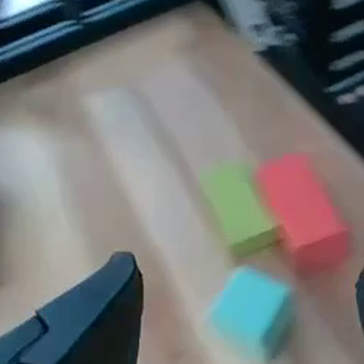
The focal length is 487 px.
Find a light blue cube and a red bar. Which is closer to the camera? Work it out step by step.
Light blue cube: pixel (254, 312), depth ≈ 23.3 cm
Red bar: pixel (298, 212), depth ≈ 26.2 cm
Compare the depths: 23.3 < 26.2
Closer to the camera: light blue cube
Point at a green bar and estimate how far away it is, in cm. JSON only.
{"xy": [235, 207], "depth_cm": 29.0}
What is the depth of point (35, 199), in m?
0.346
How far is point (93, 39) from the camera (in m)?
0.461
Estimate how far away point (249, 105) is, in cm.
36.9
